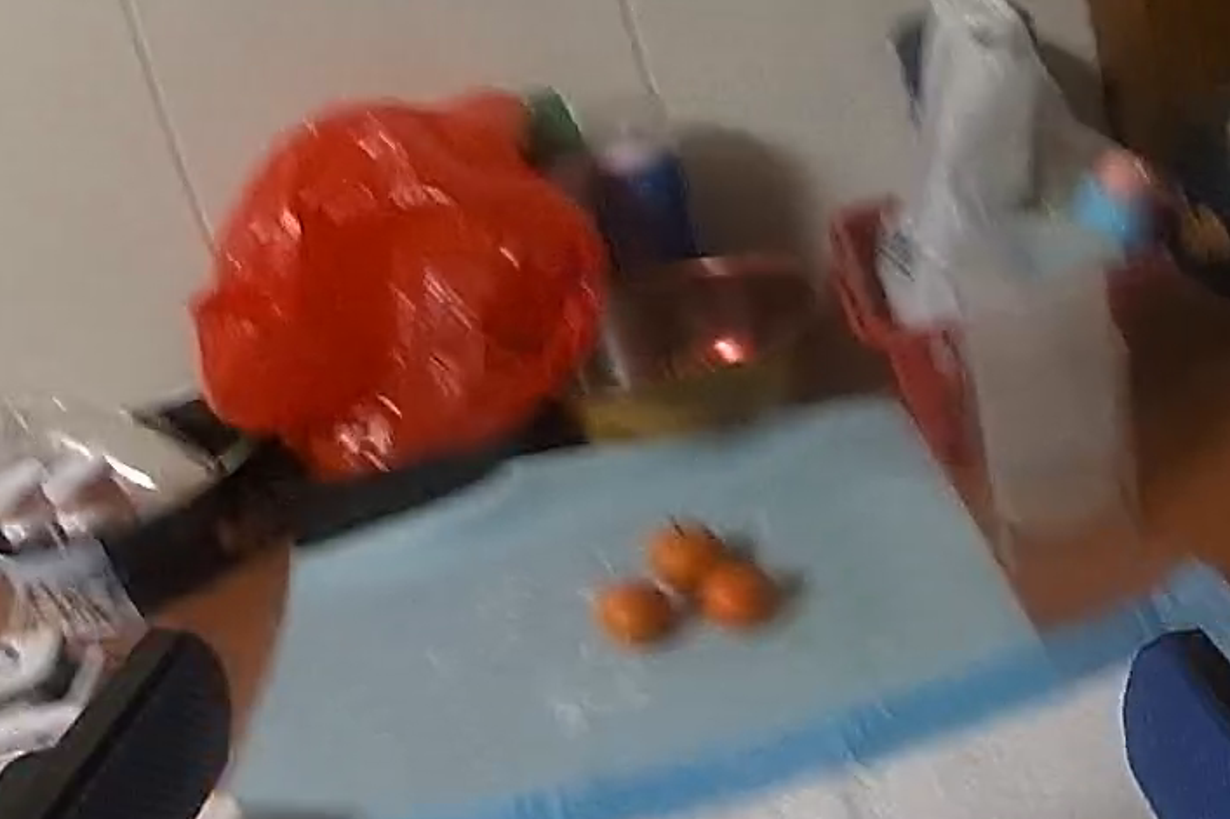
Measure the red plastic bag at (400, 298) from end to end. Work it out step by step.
Physical span: about 22.2 cm
Opposite edges: (376, 106), (421, 458)
Span in the image = sqrt((421 - 376)^2 + (458 - 106)^2) = 355 px
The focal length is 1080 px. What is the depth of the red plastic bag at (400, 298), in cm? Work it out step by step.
Depth = focal length * physical span / span in the image = 1080 * 22.2 / 355 = 67.5 cm
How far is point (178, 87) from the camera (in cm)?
80.7
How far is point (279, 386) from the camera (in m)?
0.653
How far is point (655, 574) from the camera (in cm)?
56.7
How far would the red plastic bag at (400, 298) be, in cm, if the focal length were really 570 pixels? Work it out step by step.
Depth = focal length * physical span / span in the image = 570 * 22.2 / 355 = 35.6 cm
